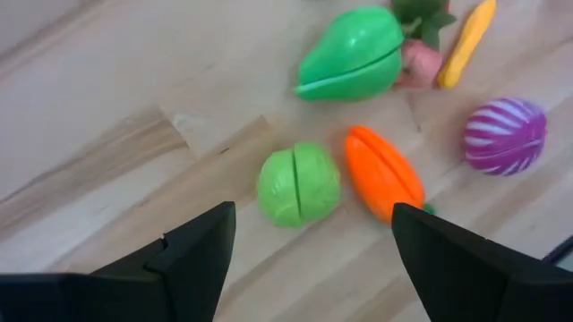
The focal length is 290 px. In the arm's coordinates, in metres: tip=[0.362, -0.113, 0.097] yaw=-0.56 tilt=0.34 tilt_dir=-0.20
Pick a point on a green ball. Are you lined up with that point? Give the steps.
Green ball: at (299, 177)
Spot straight below the gripper: (276, 176)
Gap right in the image ≈ 0.012 m
Gap up in the image ≈ 0.000 m
Image right, in the arm's axes = (cos(yaw), sin(yaw)) = (cos(-0.56), sin(-0.56)) = (0.847, -0.531)
Image up, in the arm's axes = (-sin(yaw), cos(yaw)) = (0.531, 0.847)
Move = gap right × image right + gap up × image up = 0.012 × (0.847, -0.531) + 0.000 × (0.531, 0.847) = (0.010, -0.006) m
Target = tip + move = (0.362, -0.113) + (0.010, -0.006) = (0.372, -0.119) m
Length of the move = √(0.010² + (-0.006)²) = 0.012 m
Lined up (within 0.02 m)? 0.012 < 0.02, so yes
